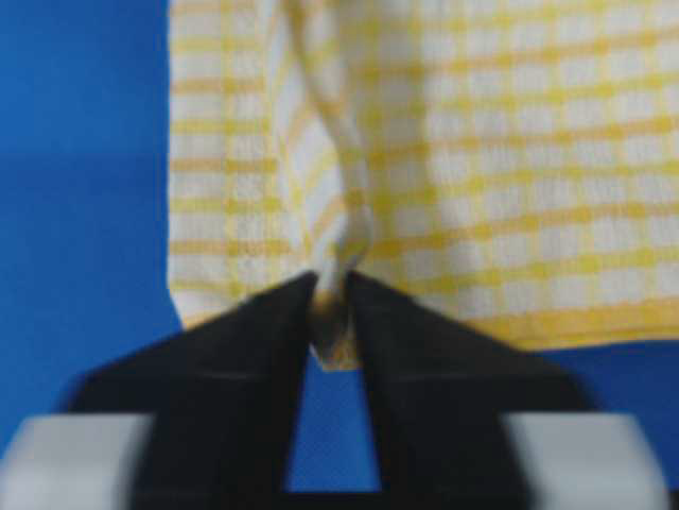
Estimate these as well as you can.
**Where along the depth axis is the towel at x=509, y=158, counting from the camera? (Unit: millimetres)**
192 mm

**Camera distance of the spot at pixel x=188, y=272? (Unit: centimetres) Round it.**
19 cm

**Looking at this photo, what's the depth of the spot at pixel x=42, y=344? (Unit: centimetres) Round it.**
20 cm

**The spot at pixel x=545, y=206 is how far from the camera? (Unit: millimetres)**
188 mm

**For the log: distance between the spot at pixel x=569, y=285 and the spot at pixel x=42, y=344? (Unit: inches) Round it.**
6 in

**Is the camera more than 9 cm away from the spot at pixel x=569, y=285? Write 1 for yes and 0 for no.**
1

